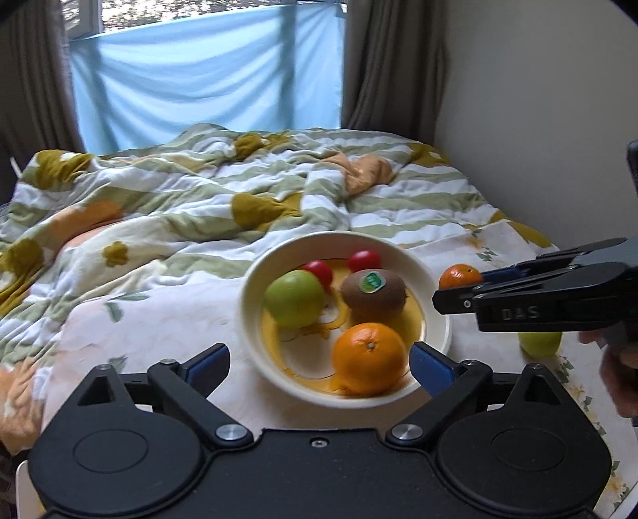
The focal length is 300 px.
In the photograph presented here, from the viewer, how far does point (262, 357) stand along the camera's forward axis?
0.754 feet

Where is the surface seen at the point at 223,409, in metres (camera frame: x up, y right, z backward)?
(-0.107, -0.079, -0.220)

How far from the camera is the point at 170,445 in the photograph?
52mm

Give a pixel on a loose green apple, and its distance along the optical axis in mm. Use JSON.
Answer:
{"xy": [539, 343], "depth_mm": 237}

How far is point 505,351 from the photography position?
0.867 ft

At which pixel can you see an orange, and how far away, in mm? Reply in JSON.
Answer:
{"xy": [368, 357], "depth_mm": 206}

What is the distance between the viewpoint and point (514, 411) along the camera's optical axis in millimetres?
60

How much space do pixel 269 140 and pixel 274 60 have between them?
465 mm

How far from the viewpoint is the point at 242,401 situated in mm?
227

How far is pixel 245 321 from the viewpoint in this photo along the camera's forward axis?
249 mm

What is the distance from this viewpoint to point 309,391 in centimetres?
20.8

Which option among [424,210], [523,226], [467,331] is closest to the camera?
[467,331]

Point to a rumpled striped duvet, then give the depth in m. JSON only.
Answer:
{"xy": [199, 207], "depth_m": 0.661}

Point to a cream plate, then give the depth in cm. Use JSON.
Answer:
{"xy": [255, 280], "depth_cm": 28.2}

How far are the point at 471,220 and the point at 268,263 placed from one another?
65.5 centimetres

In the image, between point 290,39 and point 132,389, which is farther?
point 290,39

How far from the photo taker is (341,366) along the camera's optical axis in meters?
0.213

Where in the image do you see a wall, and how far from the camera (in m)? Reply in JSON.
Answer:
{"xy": [537, 100], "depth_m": 0.611}

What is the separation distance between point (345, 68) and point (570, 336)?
1303 mm

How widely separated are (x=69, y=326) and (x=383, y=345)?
0.343m

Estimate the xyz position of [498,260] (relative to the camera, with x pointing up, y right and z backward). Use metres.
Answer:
(0.025, 0.250, -0.362)

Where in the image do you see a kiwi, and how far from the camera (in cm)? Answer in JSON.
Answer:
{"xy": [373, 294], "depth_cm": 25.7}

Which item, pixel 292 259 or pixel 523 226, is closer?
pixel 292 259
